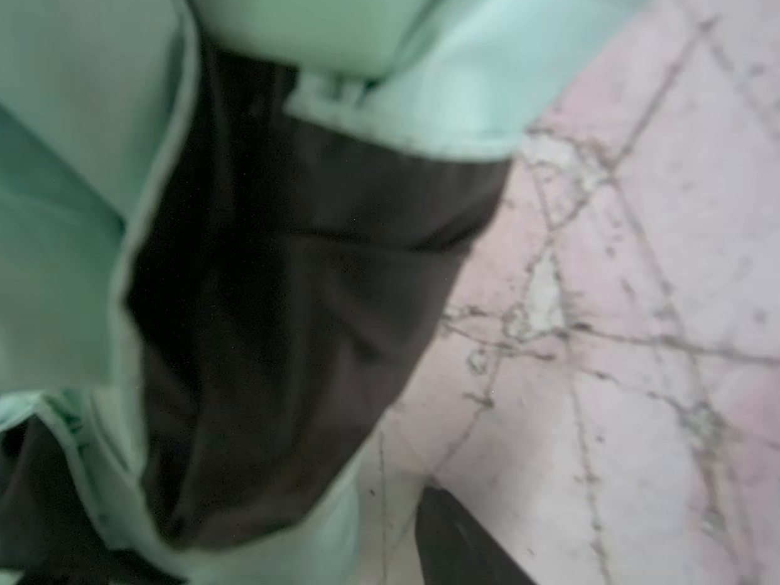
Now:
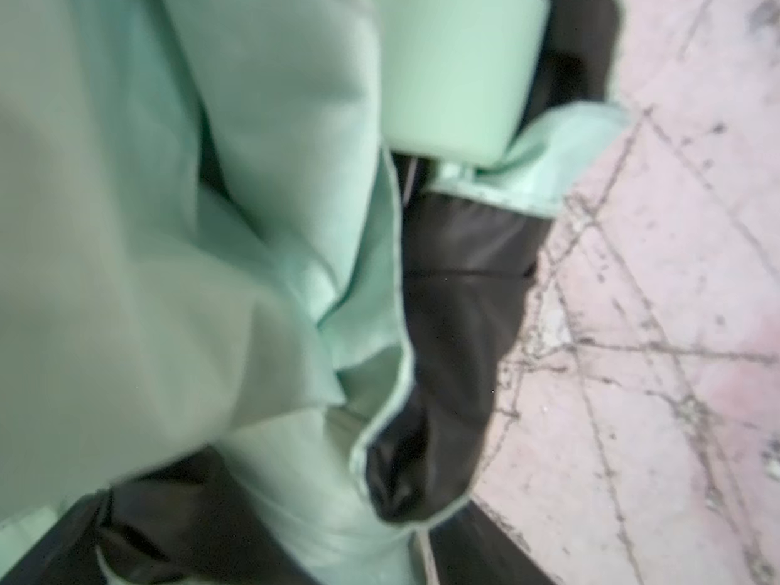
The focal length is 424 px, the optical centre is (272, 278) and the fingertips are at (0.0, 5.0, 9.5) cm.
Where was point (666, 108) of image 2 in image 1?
[735, 20]
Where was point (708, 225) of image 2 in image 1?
[768, 190]
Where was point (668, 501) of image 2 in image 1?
[656, 517]
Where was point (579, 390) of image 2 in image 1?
[567, 383]
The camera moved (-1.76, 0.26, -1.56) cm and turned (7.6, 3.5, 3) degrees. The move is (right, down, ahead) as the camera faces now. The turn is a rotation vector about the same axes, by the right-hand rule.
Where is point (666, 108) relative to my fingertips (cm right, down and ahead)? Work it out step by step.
Same point in image 1: (735, 20)
Lens distortion: small
Corrected for the turn = (735, 20) rotated by (-7.6, -3.5, -3) degrees = (643, 84)
Disparity in y = 84 - 108 = -24 px
Pixels from centre = 84 - 278 = -194 px
Depth = (focal length × move down - pixels from centre × move ahead) / disparity = (424 × 0.26 - (-194) × (-1.56)) / (-24) = (110.24 - 302.64) / (-24) = -192.4 / (-24) = 8.0 cm
Right of the camera ≈ 7.5 cm
Down from the camera ≈ -3.0 cm
From the fingertips = (right, down, depth) - fingertips = (7.5, -3.0, 8.0) - (0.0, 5.0, 9.5) = (7.5, -8.0, -1.5) cm
If I closed now, would that point be between the fingertips? no
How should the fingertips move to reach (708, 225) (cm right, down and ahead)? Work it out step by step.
Same point in image 1: (768, 190)
Lens distortion: small
Corrected for the turn = (768, 190) rotated by (-7.6, -3.5, -3) degrees = (698, 228)
Disparity in x = 698 - 708 = -10 px
Pixels from centre = 698 - 272 = 426 px
Depth = (focal length × move right - pixels from centre × move ahead) / disparity = (424 × (-1.76) - 426 × (-1.56)) / (-10) = (-746.24 - (-664.56)) / (-10) = -81.68 / (-10) = 8.2 cm
Right of the camera = (x - centre x) × depth / focal length = (708 - 272) × 8.2 / 424 = 8.4 cm
Down from the camera = (y - centre y) × depth / focal length = (225 - 278) × 8.2 / 424 = -1.0 cm
From the fingertips = (right, down, depth) - fingertips = (8.4, -1.0, 8.2) - (0.0, 5.0, 9.5) = (8.4, -6.0, -1.3) cm
If I closed now, would that point be between the fingertips? no
